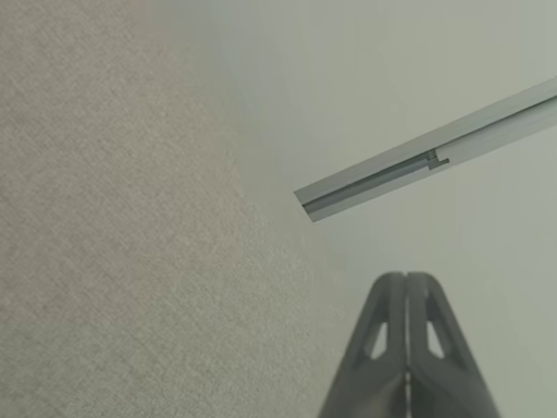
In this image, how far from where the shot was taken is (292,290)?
0.411 meters

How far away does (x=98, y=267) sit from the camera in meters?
0.252

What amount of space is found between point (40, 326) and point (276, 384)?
15.4 cm

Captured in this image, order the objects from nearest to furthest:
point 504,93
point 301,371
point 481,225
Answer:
point 301,371 → point 504,93 → point 481,225

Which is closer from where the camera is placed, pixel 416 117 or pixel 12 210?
pixel 12 210

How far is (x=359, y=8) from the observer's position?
0.581 meters

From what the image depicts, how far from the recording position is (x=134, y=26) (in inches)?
14.69

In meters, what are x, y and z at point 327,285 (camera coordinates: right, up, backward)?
(0.045, -0.070, -0.483)

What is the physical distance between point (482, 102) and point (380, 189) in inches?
7.06

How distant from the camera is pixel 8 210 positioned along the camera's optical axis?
0.227m

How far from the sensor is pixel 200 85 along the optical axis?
1.397 ft

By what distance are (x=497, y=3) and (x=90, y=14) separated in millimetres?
414

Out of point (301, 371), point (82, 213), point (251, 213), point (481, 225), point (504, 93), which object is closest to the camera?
point (82, 213)

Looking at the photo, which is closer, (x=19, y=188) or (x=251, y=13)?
(x=19, y=188)

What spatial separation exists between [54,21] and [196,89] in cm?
12.6

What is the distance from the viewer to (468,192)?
2.242 ft

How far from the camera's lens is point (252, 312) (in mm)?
346

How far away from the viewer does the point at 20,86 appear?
259 mm

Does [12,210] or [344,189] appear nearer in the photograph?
[12,210]

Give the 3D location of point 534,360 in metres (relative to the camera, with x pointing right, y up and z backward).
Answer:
(0.430, -0.259, -0.819)

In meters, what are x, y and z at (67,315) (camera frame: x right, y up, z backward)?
(-0.080, -0.042, -0.229)

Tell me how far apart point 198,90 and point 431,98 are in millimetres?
312

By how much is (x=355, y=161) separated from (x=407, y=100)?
0.107 m
